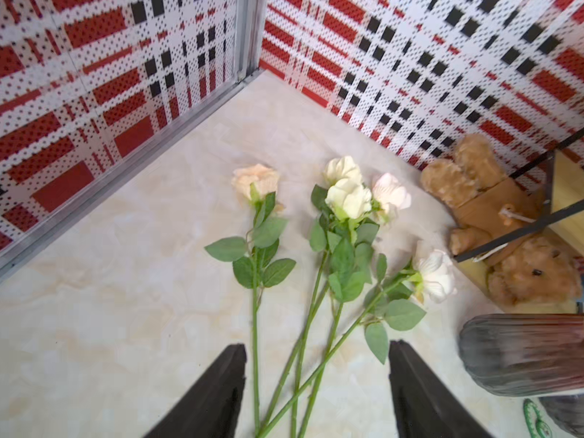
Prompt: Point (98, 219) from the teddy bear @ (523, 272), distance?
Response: My estimate is 0.630 metres.

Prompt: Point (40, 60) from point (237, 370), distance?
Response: My estimate is 0.341 metres.

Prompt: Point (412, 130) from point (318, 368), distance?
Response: My estimate is 0.489 metres.

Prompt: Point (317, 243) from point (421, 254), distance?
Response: My estimate is 0.184 metres.

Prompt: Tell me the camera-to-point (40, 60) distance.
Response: Somewhere near 0.262 metres.

